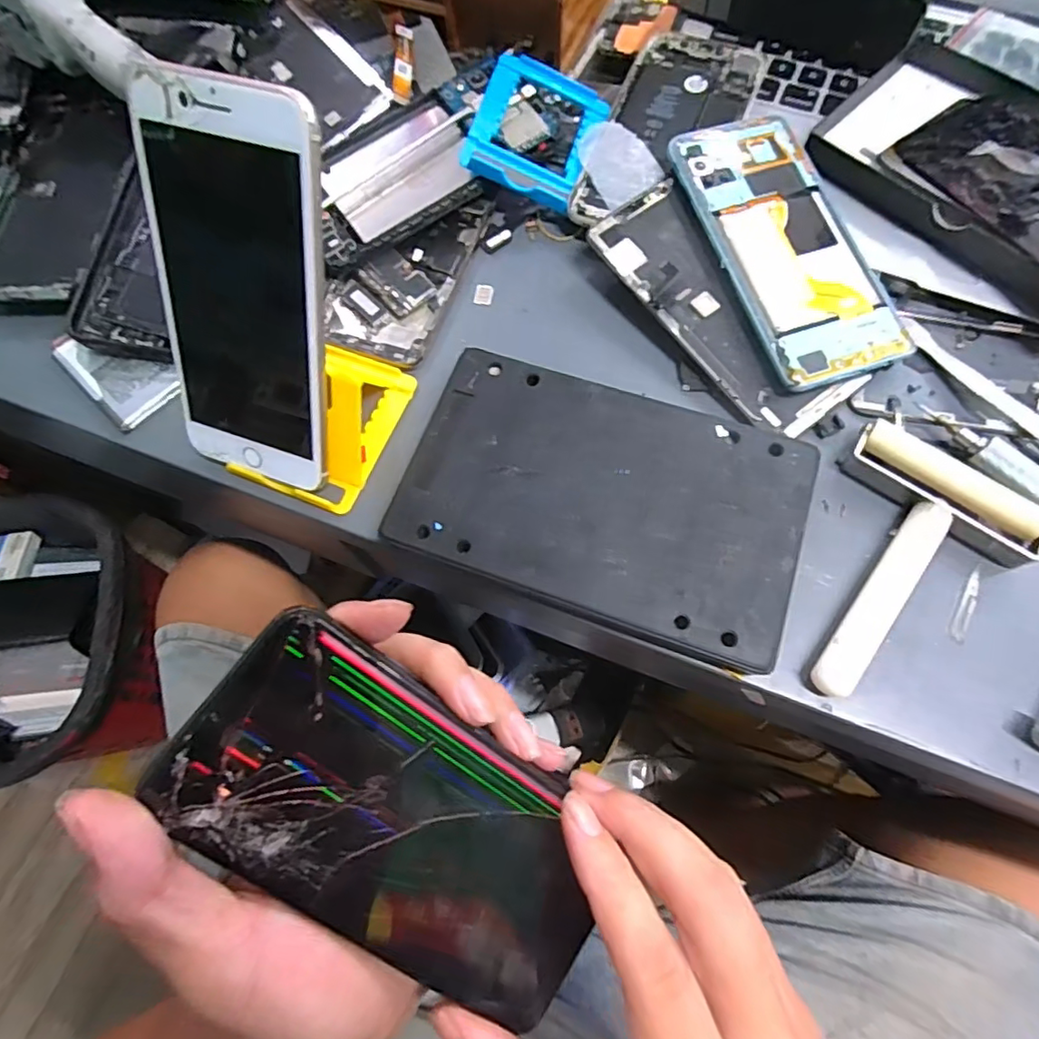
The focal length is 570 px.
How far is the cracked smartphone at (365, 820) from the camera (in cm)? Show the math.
Opposite edges: (198, 702), (591, 929)
True size across the line of sight: about 15.0 cm
Size in pixels = sqrt((591 - 198)^2 + (929 - 702)^2) = 454 px
Depth = focal length * true size / size in pixels = 570 * 15.0 / 454 = 18.8 cm
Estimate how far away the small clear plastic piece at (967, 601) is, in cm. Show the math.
Opposite edges: (978, 570), (953, 639)
True size across the line of sight: about 3.2 cm
Size in pixels = sqrt((978 - 953)^2 + (639 - 570)^2) = 73 px
Depth = focal length * true size / size in pixels = 570 * 3.2 / 73 = 25.0 cm
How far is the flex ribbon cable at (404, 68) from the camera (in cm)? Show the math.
Opposite edges: (405, 25), (401, 103)
True size across the line of sight: about 4.7 cm
Size in pixels = sqrt((405 - 401)^2 + (103 - 25)^2) = 78 px
Depth = focal length * true size / size in pixels = 570 * 4.7 / 78 = 34.3 cm
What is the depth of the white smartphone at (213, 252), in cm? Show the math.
Opposite edges: (223, 74), (231, 464)
True size across the line of sight: about 16.1 cm
Size in pixels = sqrt((231 - 223)^2 + (464 - 74)^2) = 390 px
Depth = focal length * true size / size in pixels = 570 * 16.1 / 390 = 23.5 cm
